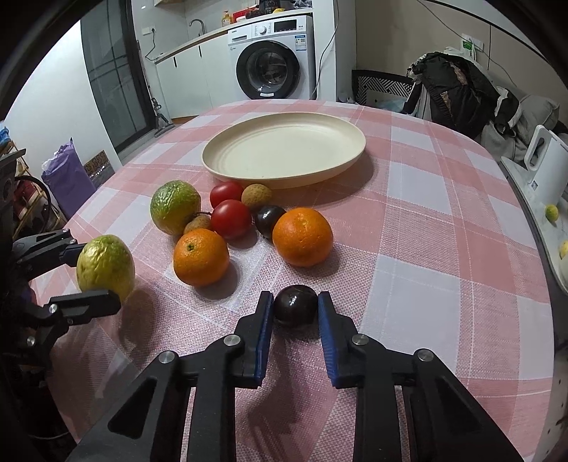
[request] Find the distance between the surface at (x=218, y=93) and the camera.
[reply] 145.3 centimeters
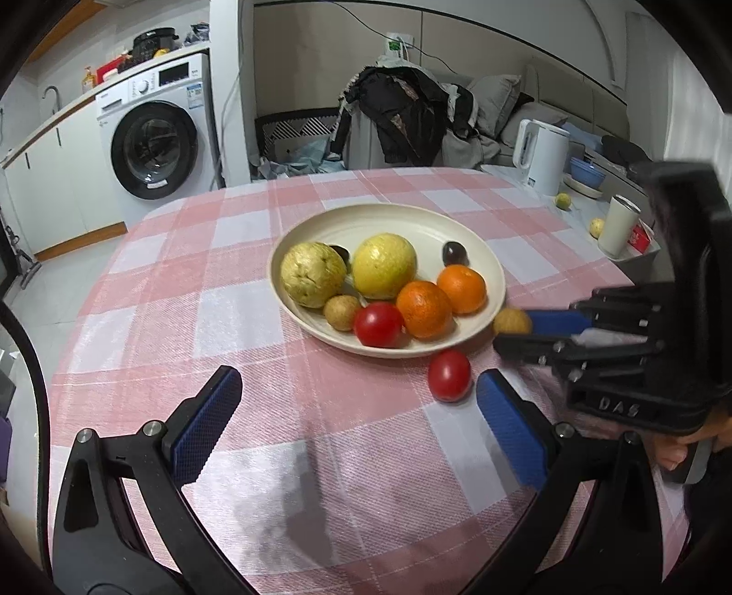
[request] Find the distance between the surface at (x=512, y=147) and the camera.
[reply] 122.0 centimeters
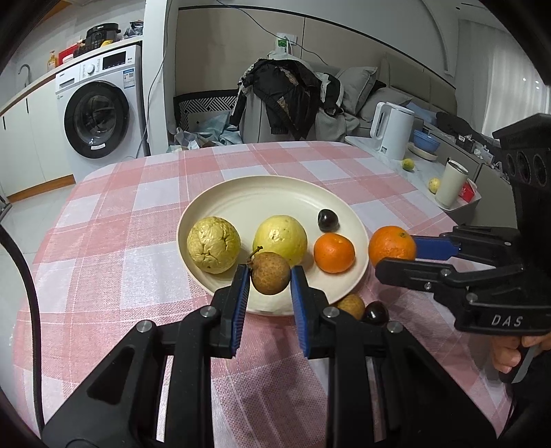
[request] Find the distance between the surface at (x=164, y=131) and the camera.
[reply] 108.5 centimeters
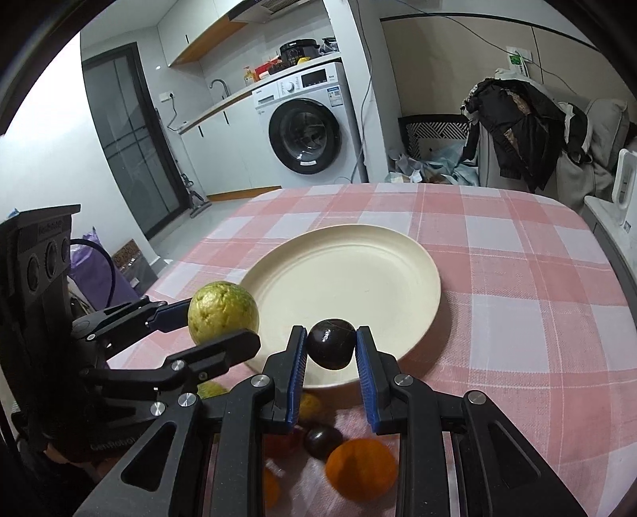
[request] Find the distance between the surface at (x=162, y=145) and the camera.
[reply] 167.1 centimeters
